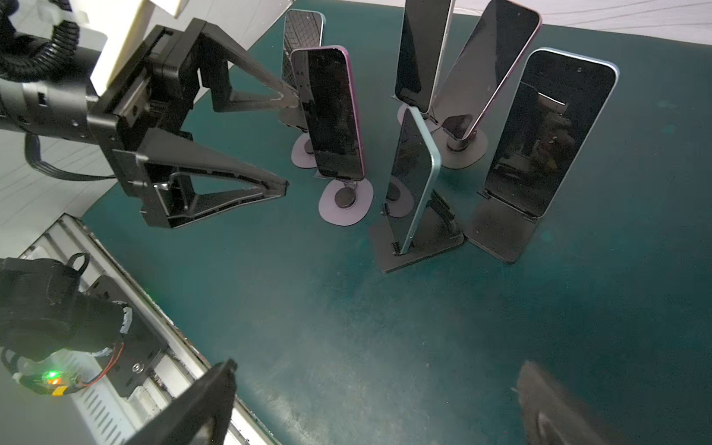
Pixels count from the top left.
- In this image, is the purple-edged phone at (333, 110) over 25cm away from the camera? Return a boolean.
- True
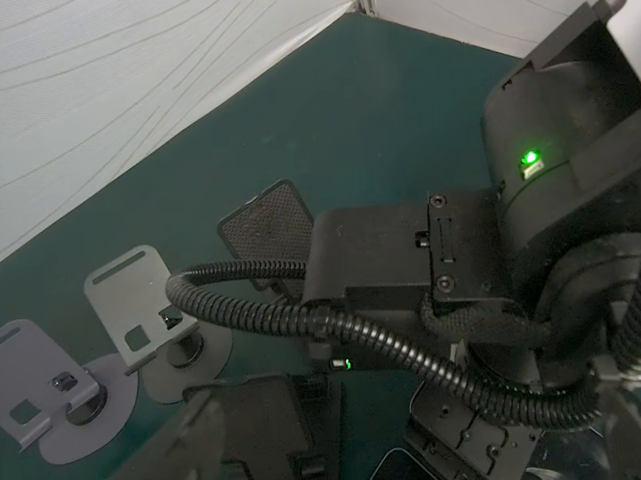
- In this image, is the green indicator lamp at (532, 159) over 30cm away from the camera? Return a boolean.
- False
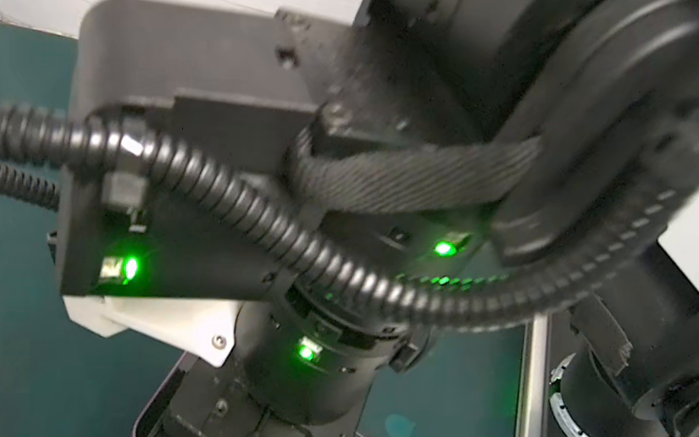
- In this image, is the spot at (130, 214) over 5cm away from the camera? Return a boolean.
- True
